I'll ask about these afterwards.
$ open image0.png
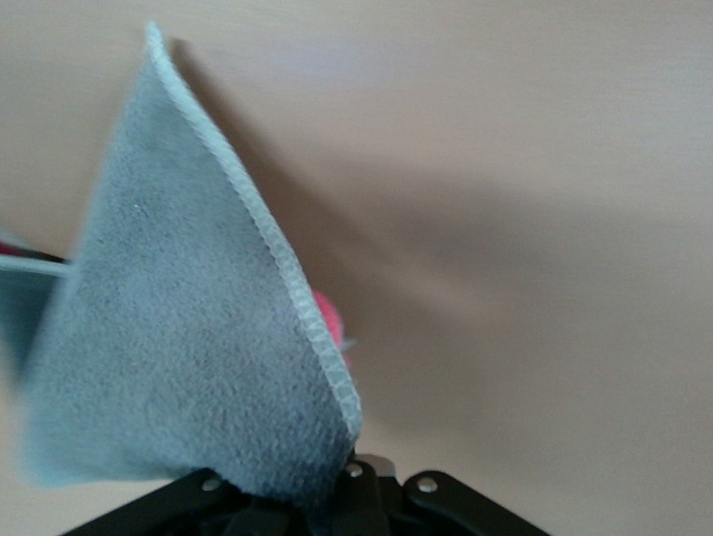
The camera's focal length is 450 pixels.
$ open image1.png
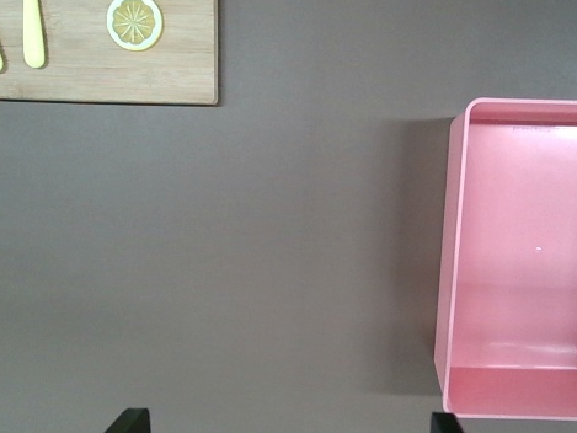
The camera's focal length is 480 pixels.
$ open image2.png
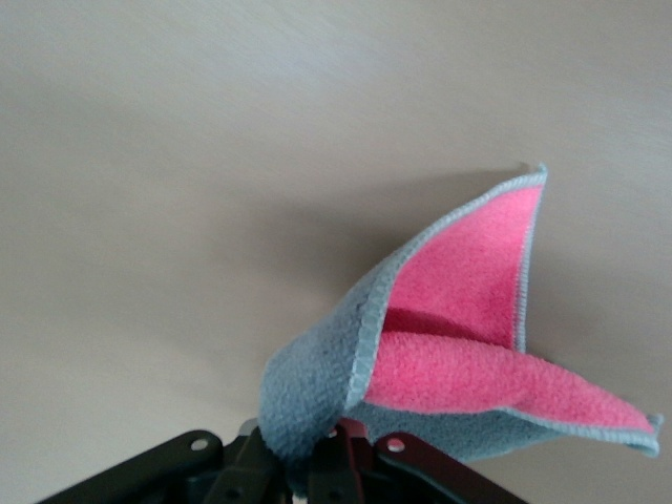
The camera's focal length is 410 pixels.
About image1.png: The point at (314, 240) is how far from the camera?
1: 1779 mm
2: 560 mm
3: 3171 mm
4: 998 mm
2
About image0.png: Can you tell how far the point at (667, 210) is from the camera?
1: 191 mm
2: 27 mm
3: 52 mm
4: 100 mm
1
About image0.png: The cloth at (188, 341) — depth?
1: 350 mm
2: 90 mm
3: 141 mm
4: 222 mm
3
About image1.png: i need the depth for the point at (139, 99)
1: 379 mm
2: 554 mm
2
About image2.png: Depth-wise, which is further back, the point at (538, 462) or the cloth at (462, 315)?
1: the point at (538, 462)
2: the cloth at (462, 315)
1
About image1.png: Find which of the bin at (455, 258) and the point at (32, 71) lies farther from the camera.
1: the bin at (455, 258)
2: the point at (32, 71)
2
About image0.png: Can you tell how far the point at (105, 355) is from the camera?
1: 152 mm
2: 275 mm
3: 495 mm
1
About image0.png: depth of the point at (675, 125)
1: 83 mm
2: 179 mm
2
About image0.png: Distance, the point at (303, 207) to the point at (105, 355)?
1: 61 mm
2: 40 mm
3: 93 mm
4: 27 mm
3
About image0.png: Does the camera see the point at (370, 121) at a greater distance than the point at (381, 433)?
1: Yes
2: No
2
